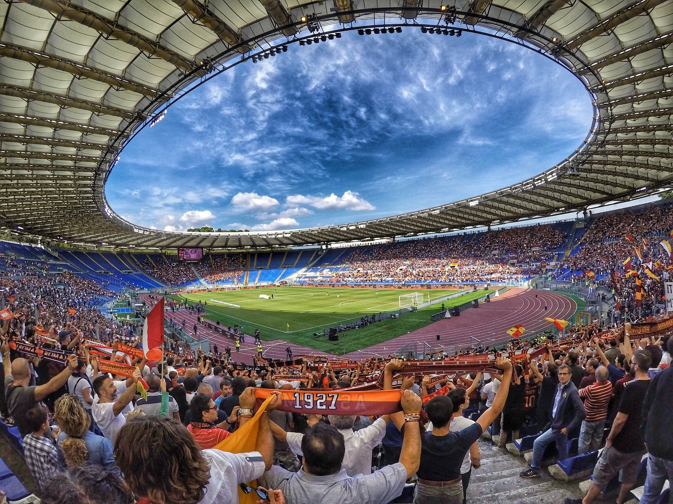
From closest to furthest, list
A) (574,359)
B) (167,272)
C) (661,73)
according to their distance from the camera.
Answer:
(574,359)
(661,73)
(167,272)

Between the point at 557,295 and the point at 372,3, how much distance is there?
103ft

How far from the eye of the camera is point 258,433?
2752 millimetres

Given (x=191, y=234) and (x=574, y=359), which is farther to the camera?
(x=191, y=234)

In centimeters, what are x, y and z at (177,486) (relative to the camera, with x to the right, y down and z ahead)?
(-79, 117, 177)

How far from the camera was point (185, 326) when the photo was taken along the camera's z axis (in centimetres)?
3048

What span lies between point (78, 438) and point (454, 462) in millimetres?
3065

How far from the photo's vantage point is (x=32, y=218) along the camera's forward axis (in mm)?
37938

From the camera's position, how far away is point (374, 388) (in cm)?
413

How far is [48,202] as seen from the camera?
102ft

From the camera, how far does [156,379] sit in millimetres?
4898

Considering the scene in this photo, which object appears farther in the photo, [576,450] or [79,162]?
[79,162]

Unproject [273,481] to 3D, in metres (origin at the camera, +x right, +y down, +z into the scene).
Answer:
(-0.45, 1.64, 2.53)

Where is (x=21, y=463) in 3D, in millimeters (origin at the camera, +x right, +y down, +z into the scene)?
(-4431, 2983, 4992)

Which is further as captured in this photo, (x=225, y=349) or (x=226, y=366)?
(x=225, y=349)

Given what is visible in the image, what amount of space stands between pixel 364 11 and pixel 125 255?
232 ft

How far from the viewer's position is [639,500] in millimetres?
3707

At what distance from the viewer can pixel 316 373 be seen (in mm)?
9680

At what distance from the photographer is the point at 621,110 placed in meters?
20.1

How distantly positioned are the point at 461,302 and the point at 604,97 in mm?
21169

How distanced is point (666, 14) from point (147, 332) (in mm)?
19783

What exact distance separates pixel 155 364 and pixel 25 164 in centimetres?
1953

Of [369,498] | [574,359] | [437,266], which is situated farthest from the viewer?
[437,266]
